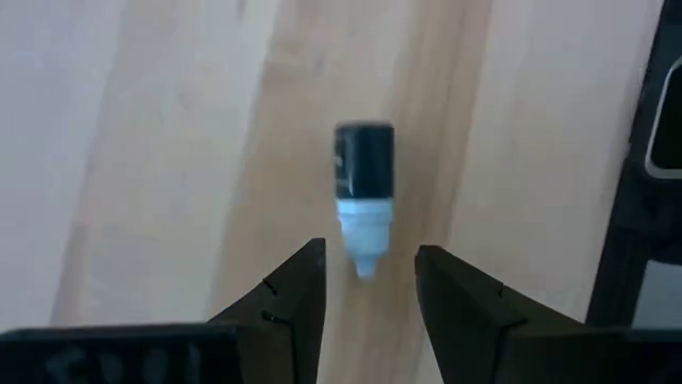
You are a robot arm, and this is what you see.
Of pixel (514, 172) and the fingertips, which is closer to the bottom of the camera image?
the fingertips

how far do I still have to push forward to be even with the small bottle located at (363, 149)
6mm

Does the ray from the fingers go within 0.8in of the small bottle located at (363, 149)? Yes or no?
no

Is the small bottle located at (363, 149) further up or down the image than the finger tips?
up

